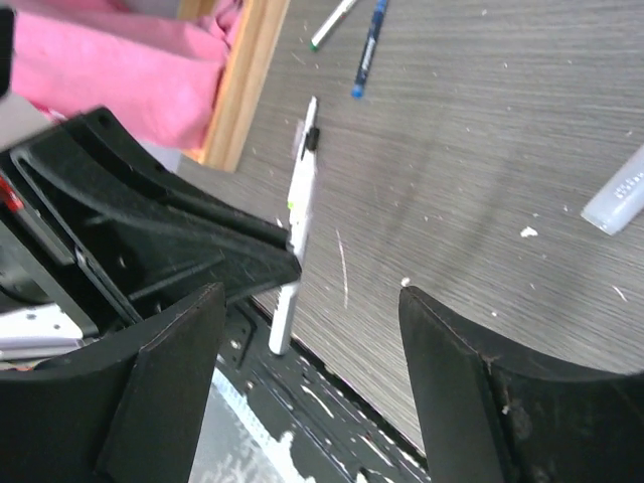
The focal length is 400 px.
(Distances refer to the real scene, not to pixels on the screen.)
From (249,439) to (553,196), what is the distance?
0.41 m

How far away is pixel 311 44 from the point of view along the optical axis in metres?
0.46

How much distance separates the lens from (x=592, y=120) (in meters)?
0.26

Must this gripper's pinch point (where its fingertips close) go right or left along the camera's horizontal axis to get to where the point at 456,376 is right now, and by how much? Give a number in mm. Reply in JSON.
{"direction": "right", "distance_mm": 34}

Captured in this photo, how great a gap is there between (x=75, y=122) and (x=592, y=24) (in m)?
0.32

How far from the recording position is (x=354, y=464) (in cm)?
35.9

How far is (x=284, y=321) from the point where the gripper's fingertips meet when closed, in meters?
0.06

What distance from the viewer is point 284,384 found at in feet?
1.44

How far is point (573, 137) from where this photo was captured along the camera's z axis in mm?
262

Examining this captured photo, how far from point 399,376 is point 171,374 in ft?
0.90

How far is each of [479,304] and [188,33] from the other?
1.814 feet

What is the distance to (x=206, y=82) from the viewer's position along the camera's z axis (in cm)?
49.2

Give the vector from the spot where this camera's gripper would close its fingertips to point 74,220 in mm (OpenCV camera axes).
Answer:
(-97, -28, 11)

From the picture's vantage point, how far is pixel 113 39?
0.43 m

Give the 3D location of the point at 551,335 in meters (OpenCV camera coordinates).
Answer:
(0.155, 0.059, 0.258)

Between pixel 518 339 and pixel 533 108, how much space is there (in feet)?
0.54

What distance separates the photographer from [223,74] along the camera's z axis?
504mm

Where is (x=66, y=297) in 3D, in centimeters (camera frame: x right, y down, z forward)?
(-10.9, 2.2, 17.1)

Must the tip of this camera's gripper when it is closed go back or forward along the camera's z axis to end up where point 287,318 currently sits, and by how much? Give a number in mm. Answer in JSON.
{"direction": "forward", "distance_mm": 54}

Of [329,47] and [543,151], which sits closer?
[543,151]

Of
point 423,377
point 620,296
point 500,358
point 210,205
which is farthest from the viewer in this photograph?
point 620,296

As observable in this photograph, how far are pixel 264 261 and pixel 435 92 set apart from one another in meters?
0.25

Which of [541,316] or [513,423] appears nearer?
[513,423]

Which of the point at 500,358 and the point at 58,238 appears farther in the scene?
the point at 58,238

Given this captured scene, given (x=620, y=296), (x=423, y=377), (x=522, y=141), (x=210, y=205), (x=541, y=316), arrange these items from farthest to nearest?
(x=522, y=141), (x=541, y=316), (x=620, y=296), (x=210, y=205), (x=423, y=377)

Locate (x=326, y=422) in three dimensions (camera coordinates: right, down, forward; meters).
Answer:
(0.010, 0.174, 0.389)

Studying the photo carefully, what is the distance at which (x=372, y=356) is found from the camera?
0.36 m
